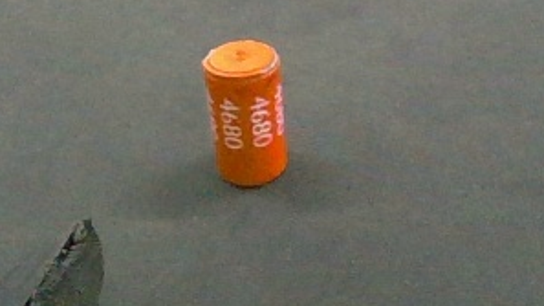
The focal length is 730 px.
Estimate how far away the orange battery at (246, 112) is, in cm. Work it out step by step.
Real size ≈ 8.8 cm
Edge pixels: (239, 41), (255, 186)
Size in pixels = √((255 - 239)² + (186 - 41)²) = 146 px
Distance = focal length × real size / size in pixels = 730 × 8.8 / 146 = 44.0 cm
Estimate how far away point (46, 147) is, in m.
0.49
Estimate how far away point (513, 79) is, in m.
0.55
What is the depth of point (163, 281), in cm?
38.3
